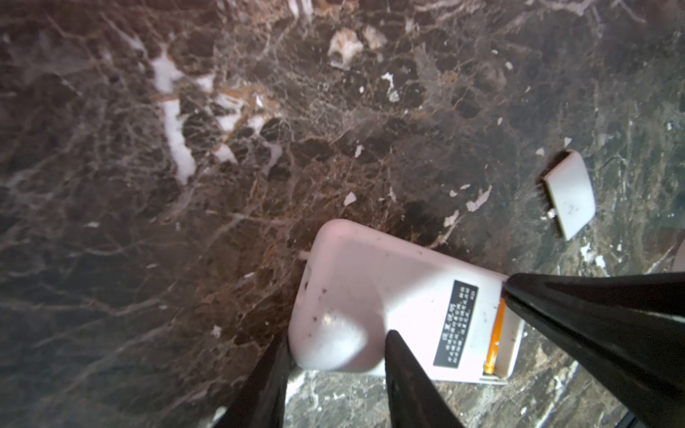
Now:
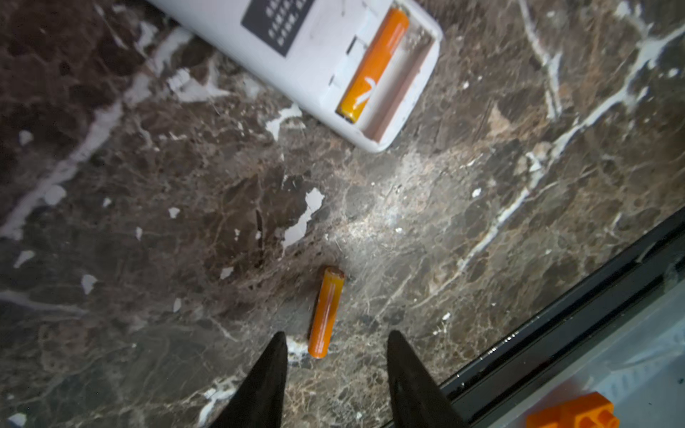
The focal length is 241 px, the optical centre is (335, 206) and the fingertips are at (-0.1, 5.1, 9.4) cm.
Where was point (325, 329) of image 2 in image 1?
out of view
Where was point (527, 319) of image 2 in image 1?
out of view
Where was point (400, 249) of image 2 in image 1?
out of view
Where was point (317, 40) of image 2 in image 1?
[474, 346]
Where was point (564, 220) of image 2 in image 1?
[572, 423]
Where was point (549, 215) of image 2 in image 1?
[564, 421]
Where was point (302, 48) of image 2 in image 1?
[466, 356]
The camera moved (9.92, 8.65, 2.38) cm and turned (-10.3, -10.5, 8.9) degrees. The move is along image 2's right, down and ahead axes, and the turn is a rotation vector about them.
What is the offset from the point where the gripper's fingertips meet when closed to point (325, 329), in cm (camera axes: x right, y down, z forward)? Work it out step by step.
Match in image 1: out of view, so can't triangulate
Depth by eye ≈ 12.0 cm
Right of the camera ≈ -0.5 cm
Down from the camera ≈ 5.7 cm
Offset = (right, down, depth) - fingertips = (-0.5, 5.7, 12.0) - (-0.1, 5.1, 9.4) = (-0.4, 0.6, 2.6) cm
If I closed now, would that point be between the fingertips? no
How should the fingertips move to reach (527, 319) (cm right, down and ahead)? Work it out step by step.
Match in image 1: out of view, so can't triangulate
Depth by eye ≈ 16.2 cm
Right of the camera ≈ 13.0 cm
Down from the camera ≈ 7.1 cm
Offset = (right, down, depth) - fingertips = (13.0, 7.1, 16.2) - (-0.1, 5.1, 9.4) = (13.1, 2.0, 6.8) cm
If I closed now, would that point be between the fingertips? no
